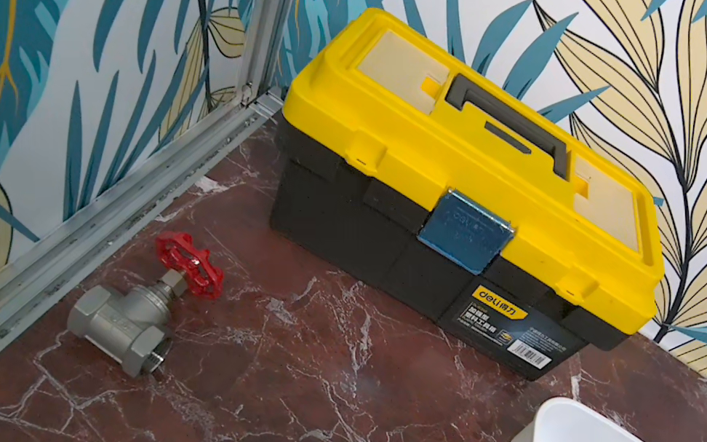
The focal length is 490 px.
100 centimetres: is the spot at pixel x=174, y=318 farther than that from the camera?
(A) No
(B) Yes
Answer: (A)
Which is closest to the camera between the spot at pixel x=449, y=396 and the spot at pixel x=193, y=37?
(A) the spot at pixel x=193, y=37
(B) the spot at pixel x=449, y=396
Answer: (B)
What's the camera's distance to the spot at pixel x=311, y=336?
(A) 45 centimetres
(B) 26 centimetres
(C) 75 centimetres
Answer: (A)
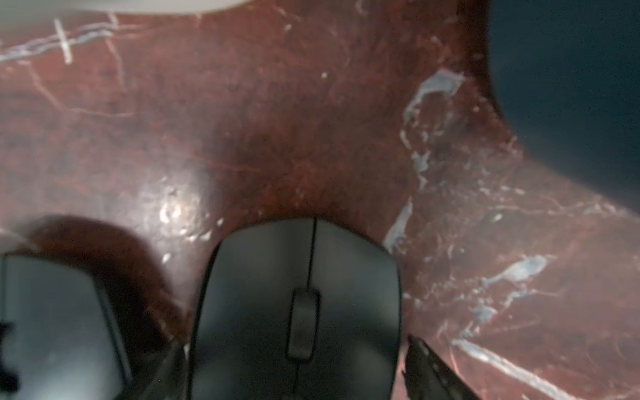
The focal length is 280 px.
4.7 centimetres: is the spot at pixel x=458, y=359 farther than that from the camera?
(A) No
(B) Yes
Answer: (B)
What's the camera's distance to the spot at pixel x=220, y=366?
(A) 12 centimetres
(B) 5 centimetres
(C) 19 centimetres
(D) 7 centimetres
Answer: (D)
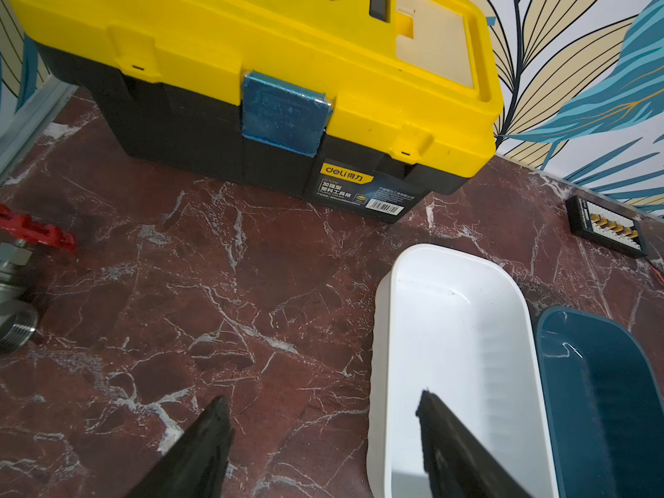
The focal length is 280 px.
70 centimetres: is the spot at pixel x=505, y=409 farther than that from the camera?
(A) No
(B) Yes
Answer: (A)
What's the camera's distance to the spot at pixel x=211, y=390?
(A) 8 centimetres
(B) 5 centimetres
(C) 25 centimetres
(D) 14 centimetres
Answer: (C)
